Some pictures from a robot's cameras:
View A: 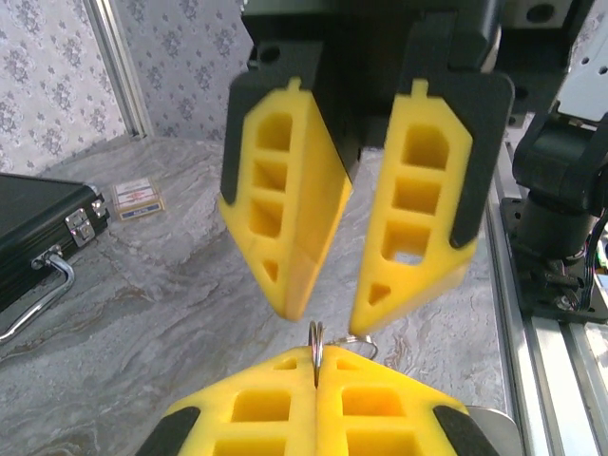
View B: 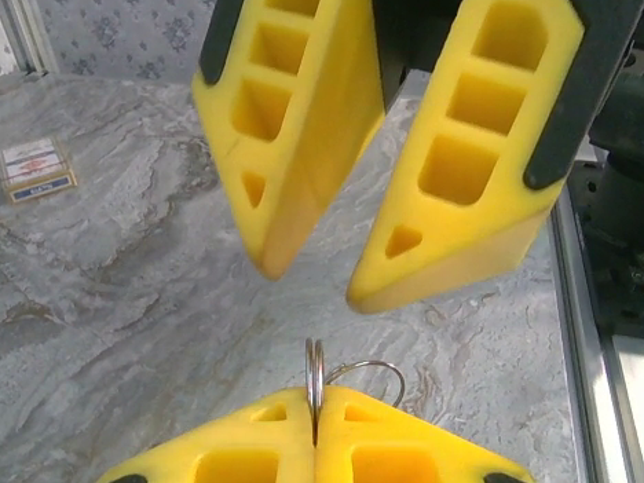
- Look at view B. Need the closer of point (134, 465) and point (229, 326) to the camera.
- Point (134, 465).
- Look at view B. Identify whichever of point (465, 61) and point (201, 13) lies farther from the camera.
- Point (201, 13).
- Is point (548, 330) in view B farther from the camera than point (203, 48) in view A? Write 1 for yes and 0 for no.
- 0
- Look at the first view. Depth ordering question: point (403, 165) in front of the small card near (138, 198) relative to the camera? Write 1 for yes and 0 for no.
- 1
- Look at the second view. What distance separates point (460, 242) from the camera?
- 3in.
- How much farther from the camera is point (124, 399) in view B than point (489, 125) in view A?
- 9in.
